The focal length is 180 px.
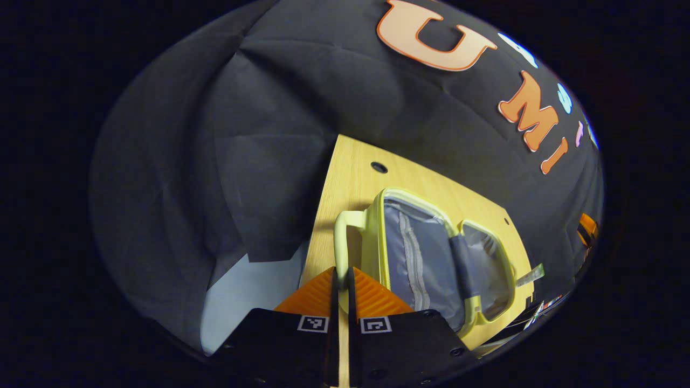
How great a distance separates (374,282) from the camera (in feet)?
0.38

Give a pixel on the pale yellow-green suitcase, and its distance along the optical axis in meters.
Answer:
(375, 242), 0.214 meters

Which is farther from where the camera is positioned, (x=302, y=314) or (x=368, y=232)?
(x=368, y=232)

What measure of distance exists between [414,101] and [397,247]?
51.1 cm

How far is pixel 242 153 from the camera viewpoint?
496 millimetres

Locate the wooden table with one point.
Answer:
(350,178)

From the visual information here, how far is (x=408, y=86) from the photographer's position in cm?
41.6

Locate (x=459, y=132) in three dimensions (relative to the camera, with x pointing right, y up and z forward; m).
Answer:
(0.439, 0.284, 0.510)

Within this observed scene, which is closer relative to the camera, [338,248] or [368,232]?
[338,248]

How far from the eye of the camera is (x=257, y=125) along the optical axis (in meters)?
0.46

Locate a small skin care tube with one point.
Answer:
[531,275]

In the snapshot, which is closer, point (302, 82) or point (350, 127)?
point (302, 82)

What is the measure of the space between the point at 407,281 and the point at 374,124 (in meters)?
0.53

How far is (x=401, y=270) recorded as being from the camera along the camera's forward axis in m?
0.24

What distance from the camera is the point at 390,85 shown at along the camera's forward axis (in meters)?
0.42

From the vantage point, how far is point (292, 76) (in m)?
0.38

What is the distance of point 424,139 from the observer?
1.817ft

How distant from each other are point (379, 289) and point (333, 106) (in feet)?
1.83

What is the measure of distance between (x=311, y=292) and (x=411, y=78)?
2.048ft

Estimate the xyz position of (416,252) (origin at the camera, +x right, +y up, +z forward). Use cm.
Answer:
(12.7, -10.9, 26.8)
